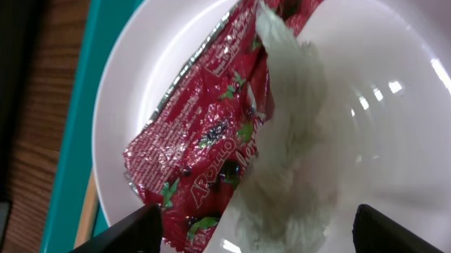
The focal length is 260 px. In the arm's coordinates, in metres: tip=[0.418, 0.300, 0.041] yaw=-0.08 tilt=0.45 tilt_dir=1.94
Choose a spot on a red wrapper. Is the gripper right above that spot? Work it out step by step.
Red wrapper: pixel (189, 154)
Where the gripper would land: (266, 200)
Gap right in the picture ≈ -0.032 m
Gap up in the picture ≈ 0.021 m
Picture right, in the arm's axes = (cos(yaw), sin(yaw)) = (cos(-0.08), sin(-0.08)) = (0.997, -0.080)
Picture up, in the arm's axes = (-sin(yaw), cos(yaw)) = (0.080, 0.997)
Move = gap right * picture right + gap up * picture up = -0.032 * (0.997, -0.080) + 0.021 * (0.080, 0.997) = (-0.030, 0.023) m
Target = tip + move = (0.418, 0.300) + (-0.030, 0.023) = (0.388, 0.323) m
Length of the move = sqrt((-0.030)^2 + 0.023^2) = 0.038 m
Lined up (within 0.02 m)? 0.038 >= 0.02, so no
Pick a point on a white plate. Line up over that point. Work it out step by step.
White plate: pixel (407, 34)
Where the gripper would land: (266, 200)
Gap right in the picture ≈ 0.058 m
Gap up in the picture ≈ 0.071 m
Picture right, in the arm's axes = (cos(yaw), sin(yaw)) = (cos(-0.08), sin(-0.08)) = (0.997, -0.080)
Picture up, in the arm's axes = (-sin(yaw), cos(yaw)) = (0.080, 0.997)
Move = gap right * picture right + gap up * picture up = 0.058 * (0.997, -0.080) + 0.071 * (0.080, 0.997) = (0.064, 0.066) m
Target = tip + move = (0.418, 0.300) + (0.064, 0.066) = (0.482, 0.366) m
Length of the move = sqrt(0.064^2 + 0.066^2) = 0.092 m
Lined up to begin with (within 0.02 m)? 0.092 >= 0.02, so no
